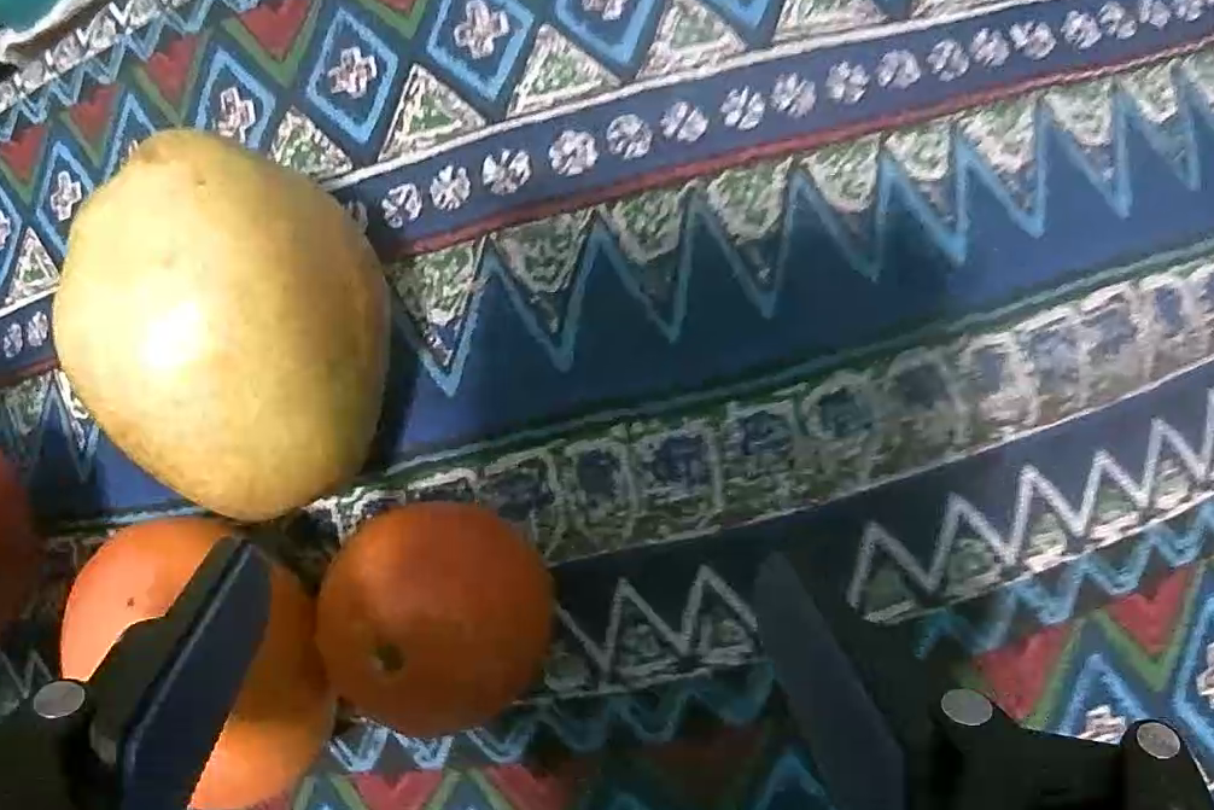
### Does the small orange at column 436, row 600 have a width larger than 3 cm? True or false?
true

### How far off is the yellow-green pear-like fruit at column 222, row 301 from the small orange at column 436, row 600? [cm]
around 6.4 cm

